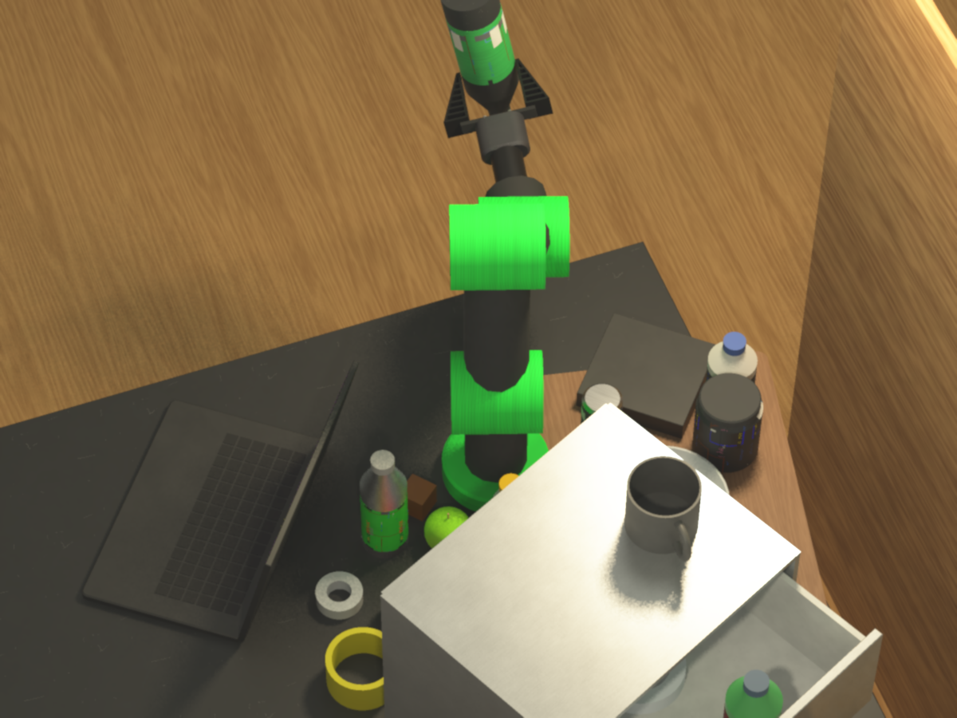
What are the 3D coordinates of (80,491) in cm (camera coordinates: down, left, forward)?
(17.3, 51.9, 446.3)

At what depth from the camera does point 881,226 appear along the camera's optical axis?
15.061 feet

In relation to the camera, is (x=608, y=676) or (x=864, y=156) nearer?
(x=608, y=676)

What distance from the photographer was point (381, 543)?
14.352 ft

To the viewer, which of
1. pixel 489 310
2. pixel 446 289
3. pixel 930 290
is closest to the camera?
pixel 489 310

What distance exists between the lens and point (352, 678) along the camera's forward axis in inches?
169.05

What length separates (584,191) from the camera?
227.27 inches

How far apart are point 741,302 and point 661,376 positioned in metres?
1.11

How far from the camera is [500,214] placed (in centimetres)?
415.5

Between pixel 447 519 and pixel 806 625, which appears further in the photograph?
pixel 447 519

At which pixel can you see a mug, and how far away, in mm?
(663, 506), 4051 mm

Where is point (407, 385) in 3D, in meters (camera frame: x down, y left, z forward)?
(0.036, 0.095, 4.567)

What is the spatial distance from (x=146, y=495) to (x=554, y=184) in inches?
60.04

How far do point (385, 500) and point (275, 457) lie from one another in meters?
0.24

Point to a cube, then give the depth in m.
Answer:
(420,497), 4.415 m

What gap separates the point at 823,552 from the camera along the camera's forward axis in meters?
5.26

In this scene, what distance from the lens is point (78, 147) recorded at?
582.8 cm

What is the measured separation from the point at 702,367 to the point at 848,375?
425 millimetres

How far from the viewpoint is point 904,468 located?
478.1cm
